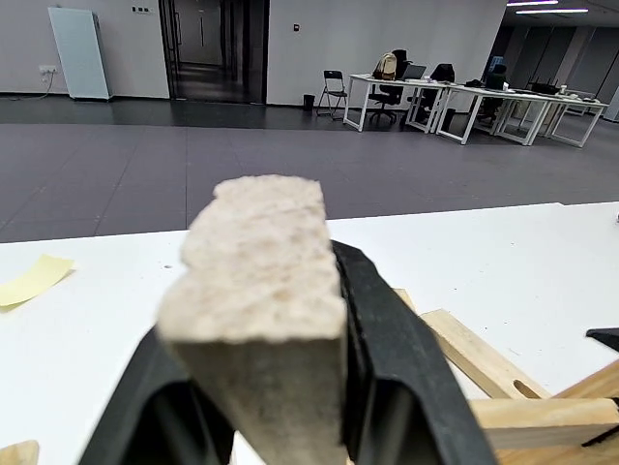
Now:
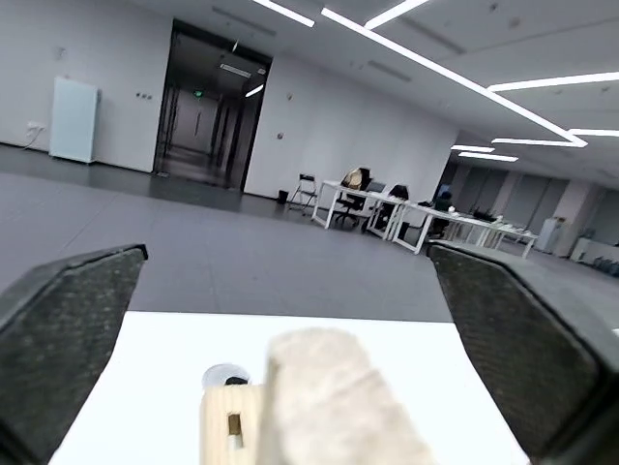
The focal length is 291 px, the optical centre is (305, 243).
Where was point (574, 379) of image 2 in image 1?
on the gripper
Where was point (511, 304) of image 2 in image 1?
on the gripper
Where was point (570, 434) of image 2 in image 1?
on the gripper
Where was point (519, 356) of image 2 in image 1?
on the gripper
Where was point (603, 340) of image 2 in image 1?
on the gripper
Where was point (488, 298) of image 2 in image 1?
on the gripper
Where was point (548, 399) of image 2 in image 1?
on the gripper
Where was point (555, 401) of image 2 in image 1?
on the gripper
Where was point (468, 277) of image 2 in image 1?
on the gripper
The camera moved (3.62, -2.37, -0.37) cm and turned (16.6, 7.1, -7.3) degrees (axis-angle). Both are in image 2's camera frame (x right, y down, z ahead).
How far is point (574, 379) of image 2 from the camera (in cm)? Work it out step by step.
Match in image 1: it moves with the camera, so can't triangulate
Depth ≈ 5.9 cm
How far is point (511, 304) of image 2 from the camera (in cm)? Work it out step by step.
Match in image 1: it moves with the camera, so can't triangulate
Depth ≈ 7.1 cm
